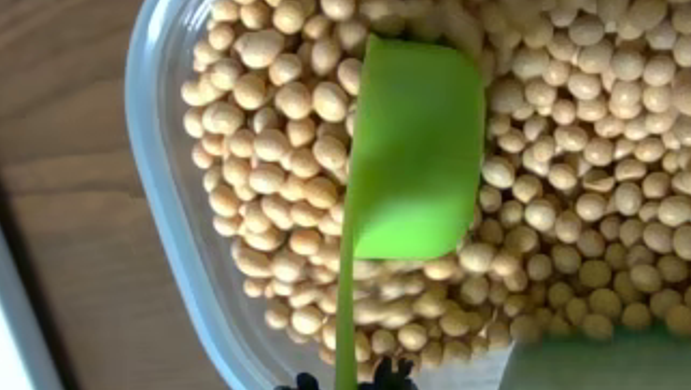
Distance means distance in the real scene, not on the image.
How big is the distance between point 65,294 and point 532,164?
0.224 m

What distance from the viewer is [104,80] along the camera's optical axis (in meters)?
0.251

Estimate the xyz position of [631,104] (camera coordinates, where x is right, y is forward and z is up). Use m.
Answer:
(0.053, 0.131, 0.017)

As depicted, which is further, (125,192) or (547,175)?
(125,192)

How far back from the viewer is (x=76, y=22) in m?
0.249

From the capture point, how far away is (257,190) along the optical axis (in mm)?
160

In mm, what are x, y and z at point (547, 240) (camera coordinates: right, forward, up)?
(43, 150, -10)

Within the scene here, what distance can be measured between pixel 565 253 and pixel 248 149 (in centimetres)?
7.2

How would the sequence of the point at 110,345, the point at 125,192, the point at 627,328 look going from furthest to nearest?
the point at 110,345, the point at 125,192, the point at 627,328

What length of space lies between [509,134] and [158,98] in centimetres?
7.5

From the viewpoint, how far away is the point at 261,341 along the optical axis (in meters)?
0.162

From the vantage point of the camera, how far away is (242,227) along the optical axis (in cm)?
16.2

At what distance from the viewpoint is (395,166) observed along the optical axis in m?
0.125

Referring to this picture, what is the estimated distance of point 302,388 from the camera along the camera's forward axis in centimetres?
9.0

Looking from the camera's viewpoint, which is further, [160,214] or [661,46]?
[160,214]

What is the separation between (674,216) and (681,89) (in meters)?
0.026

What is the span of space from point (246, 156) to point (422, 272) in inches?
1.88

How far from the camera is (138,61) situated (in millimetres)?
147

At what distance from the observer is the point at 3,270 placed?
0.286m

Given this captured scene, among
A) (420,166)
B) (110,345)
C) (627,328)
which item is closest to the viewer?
(420,166)

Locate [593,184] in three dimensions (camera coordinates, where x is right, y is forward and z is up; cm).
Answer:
(4.9, 14.0, 0.2)

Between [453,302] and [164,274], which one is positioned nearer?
[453,302]

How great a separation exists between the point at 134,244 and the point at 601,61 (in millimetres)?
193
